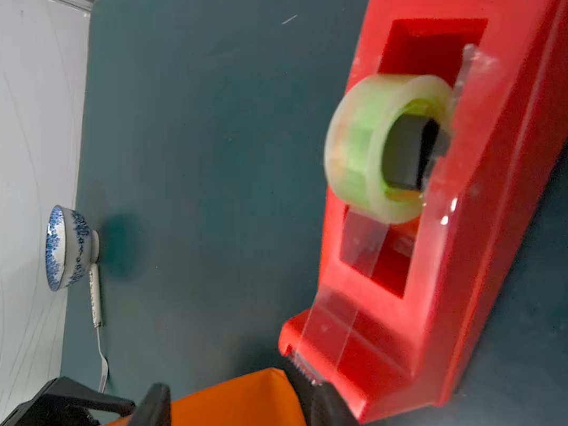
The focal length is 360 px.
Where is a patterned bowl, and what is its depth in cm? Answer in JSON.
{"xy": [73, 241], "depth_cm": 49.3}
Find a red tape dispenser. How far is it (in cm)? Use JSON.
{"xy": [482, 47], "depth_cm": 10.2}
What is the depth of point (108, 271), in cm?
51.2
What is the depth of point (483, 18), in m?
0.102
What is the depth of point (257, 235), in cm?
26.9
